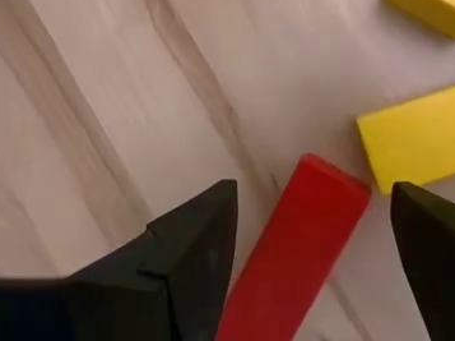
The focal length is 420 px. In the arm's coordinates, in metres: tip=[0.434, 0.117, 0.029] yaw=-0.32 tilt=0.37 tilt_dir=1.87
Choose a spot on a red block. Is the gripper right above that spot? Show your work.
Red block: pixel (325, 197)
Spot straight below the gripper: (327, 181)
Error right in the image ≈ 0.000 m
Error up in the image ≈ -0.005 m
Image right, in the arm's axes = (cos(yaw), sin(yaw)) = (cos(-0.32), sin(-0.32)) = (0.949, -0.315)
Image up, in the arm's axes = (-sin(yaw), cos(yaw)) = (0.315, 0.949)
Move = error right × image right + error up × image up = 0.000 × (0.949, -0.315) + (-0.005) × (0.315, 0.949) = (-0.002, -0.005) m
Target = tip + move = (0.434, 0.117) + (-0.002, -0.005) = (0.432, 0.112) m
Length of the move = √((-0.002)² + (-0.005)²) = 0.005 m
Lined up (within 0.02 m)? 0.005 < 0.02, so yes
